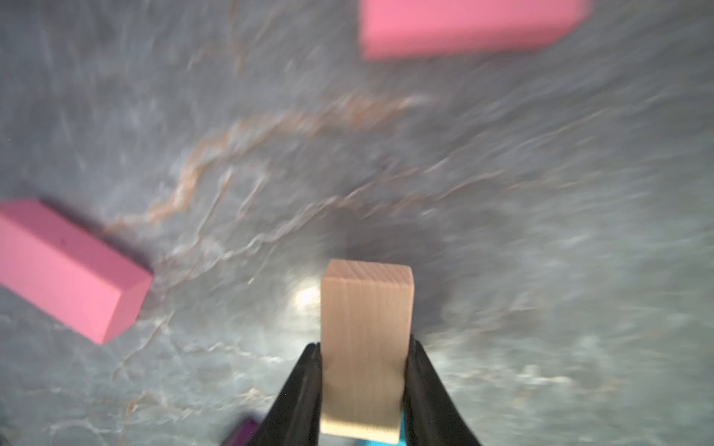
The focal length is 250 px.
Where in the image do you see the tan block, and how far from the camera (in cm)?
(367, 300), 7.7 cm

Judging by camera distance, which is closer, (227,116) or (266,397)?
(227,116)

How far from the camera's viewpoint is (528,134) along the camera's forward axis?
8.8 cm

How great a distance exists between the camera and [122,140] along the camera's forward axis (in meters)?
0.101

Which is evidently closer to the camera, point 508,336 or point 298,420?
point 298,420

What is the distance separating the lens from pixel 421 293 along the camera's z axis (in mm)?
103

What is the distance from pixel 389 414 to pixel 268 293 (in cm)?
6.3

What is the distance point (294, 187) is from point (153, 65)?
6.7 cm

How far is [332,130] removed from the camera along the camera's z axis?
0.093 meters

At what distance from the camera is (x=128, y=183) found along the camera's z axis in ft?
0.341

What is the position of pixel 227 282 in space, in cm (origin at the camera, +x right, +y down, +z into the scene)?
(-5.7, 2.6, 10.9)

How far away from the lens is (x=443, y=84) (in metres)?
0.087

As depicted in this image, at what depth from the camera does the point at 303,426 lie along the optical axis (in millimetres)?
68

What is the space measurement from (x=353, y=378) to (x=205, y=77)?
11.3cm

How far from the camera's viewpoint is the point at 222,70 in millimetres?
92

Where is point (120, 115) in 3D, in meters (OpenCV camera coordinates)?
(-0.094, -0.038, 0.099)
